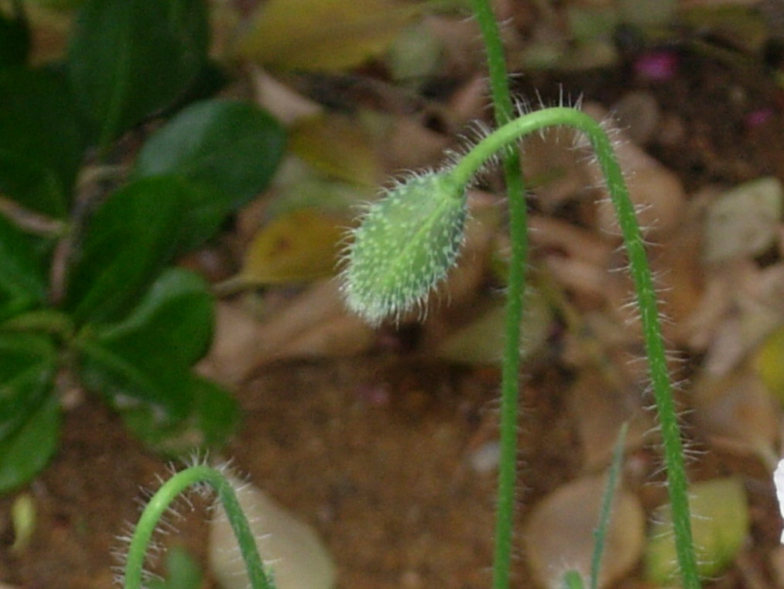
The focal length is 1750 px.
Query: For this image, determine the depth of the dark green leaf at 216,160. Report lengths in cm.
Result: The camera is 32.4 centimetres from the dark green leaf at 216,160.
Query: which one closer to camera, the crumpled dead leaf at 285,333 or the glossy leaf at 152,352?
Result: The glossy leaf, it seems.
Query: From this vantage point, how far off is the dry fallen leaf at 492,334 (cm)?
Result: 35.9 centimetres from the camera.
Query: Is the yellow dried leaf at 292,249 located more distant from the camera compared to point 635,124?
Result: nope
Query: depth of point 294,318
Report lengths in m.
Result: Approximately 0.367 metres.
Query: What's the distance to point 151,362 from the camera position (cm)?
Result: About 30.6 centimetres from the camera.
